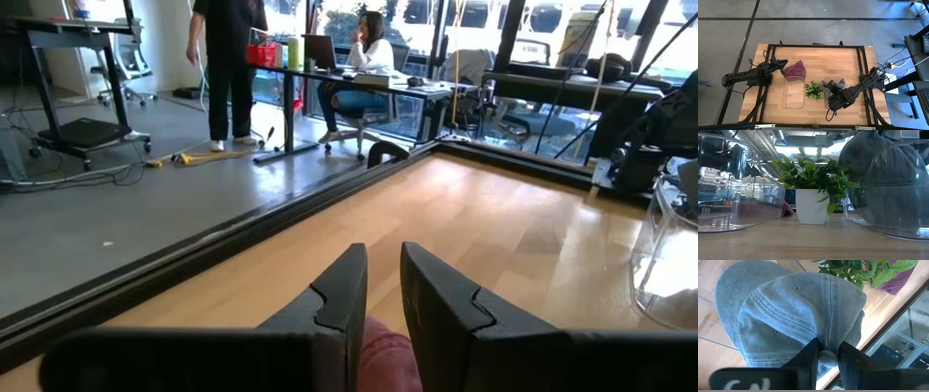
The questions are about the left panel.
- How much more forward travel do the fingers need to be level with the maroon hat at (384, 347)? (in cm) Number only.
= 9.3
